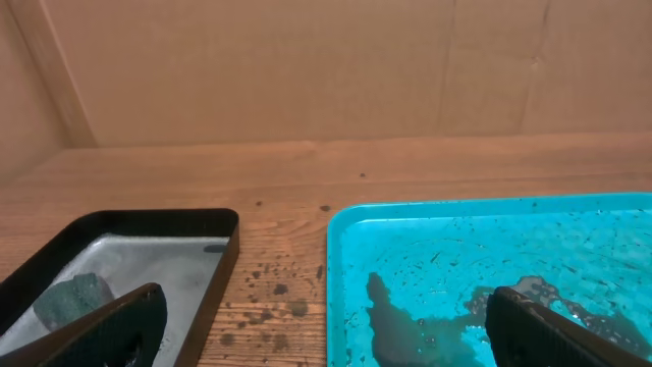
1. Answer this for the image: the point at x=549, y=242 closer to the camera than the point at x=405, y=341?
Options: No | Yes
No
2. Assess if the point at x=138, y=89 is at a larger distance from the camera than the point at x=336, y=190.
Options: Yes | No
Yes
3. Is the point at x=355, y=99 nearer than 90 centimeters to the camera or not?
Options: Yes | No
Yes
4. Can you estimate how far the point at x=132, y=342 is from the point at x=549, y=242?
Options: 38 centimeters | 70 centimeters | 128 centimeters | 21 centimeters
38 centimeters
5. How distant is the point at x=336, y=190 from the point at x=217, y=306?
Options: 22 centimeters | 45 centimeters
22 centimeters
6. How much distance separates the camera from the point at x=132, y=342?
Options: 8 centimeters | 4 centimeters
8 centimeters
